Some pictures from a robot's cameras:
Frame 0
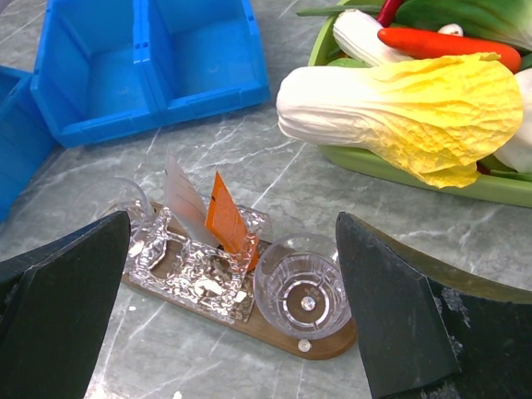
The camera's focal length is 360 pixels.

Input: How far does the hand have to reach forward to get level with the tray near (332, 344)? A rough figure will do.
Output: That'd be 16 mm.
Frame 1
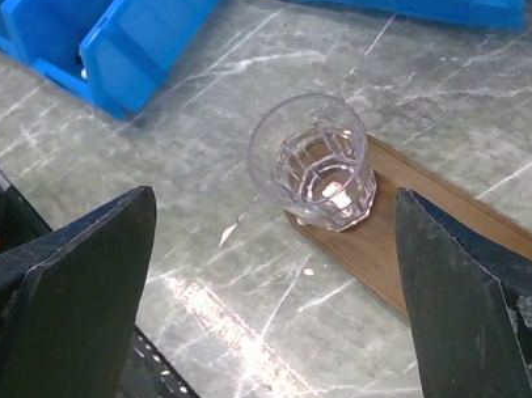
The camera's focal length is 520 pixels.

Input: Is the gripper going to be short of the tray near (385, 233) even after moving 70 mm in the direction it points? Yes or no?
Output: Yes.
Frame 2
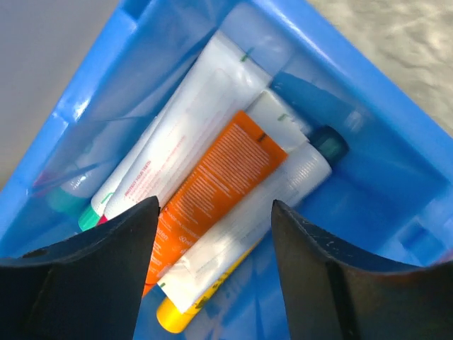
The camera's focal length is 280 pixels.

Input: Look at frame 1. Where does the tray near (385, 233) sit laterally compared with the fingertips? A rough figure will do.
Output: Around 79 mm to the right.
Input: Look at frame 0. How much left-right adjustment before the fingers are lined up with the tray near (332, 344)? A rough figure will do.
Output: I'd say 91 mm to the right.
